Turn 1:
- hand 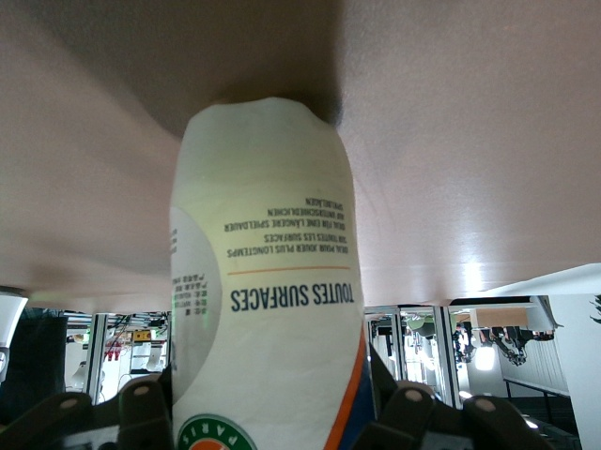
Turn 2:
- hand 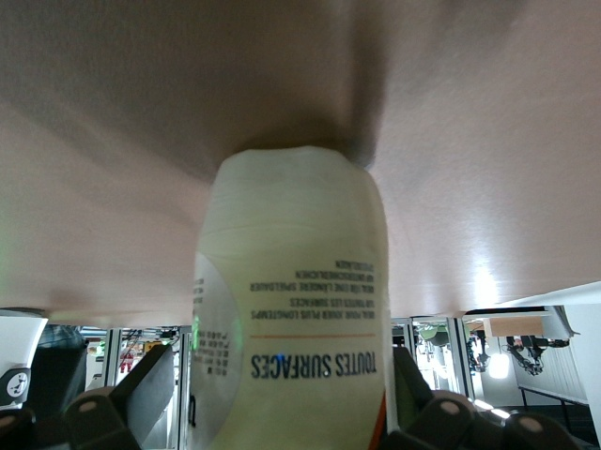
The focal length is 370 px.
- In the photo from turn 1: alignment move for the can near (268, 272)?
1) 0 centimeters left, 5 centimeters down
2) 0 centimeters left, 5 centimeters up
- 2
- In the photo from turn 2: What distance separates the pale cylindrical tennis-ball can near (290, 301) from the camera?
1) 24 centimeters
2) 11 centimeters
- 2
